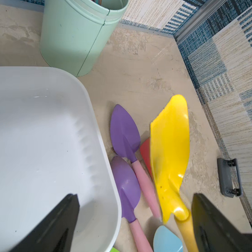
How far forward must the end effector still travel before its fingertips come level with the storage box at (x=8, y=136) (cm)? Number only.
11.8

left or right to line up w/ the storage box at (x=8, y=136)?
left

